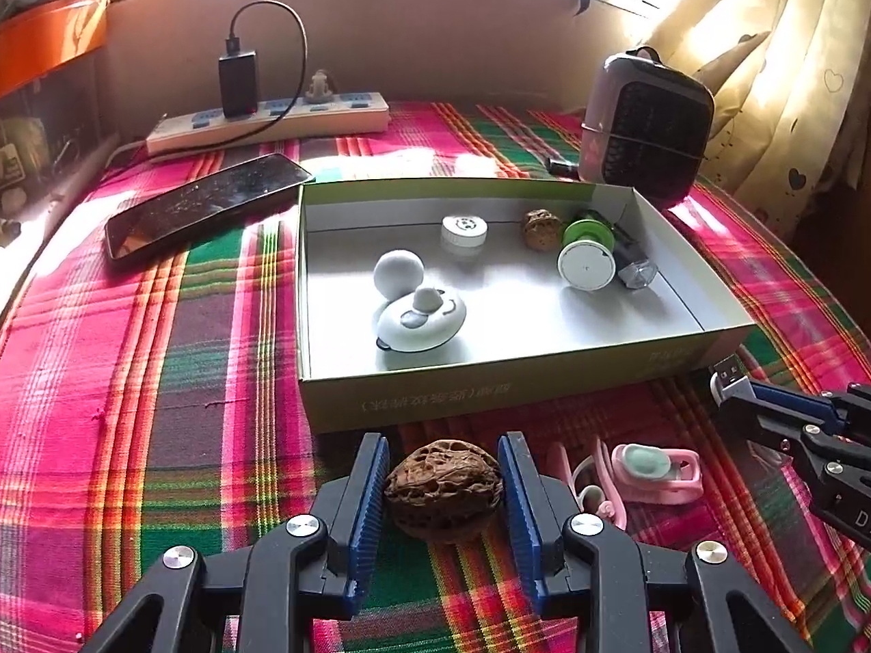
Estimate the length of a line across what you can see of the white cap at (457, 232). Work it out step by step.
Actual size ≈ 2.6 cm
Edges: (441, 232), (487, 232)
Apparent size = 487 - 441 = 46 px
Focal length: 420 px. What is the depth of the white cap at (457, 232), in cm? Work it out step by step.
Distance from the camera = focal length × actual size / apparent size = 420 × 2.6 / 46 = 23.7 cm
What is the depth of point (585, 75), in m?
0.544
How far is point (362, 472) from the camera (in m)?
0.098
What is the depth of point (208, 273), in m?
0.220
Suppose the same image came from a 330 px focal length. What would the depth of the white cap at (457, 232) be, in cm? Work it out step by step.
Distance from the camera = focal length × actual size / apparent size = 330 × 2.6 / 46 = 18.7 cm
